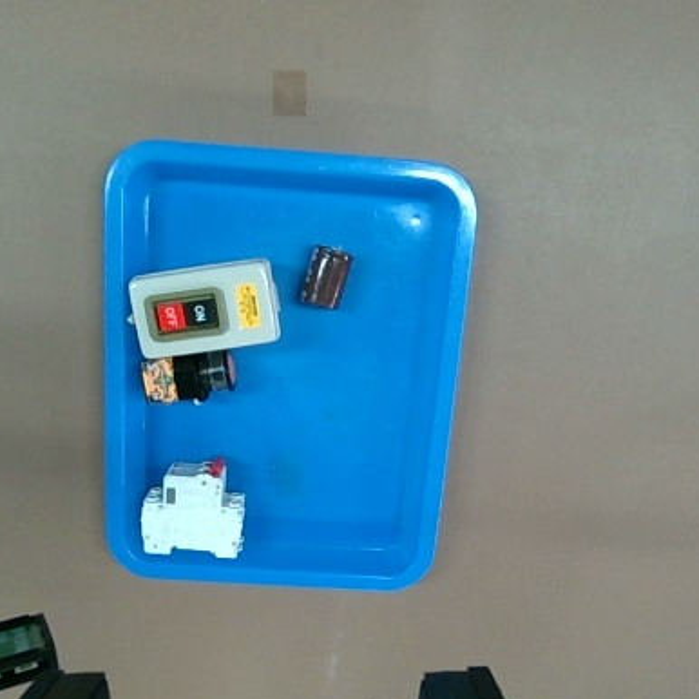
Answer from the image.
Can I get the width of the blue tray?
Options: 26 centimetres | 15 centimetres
26 centimetres
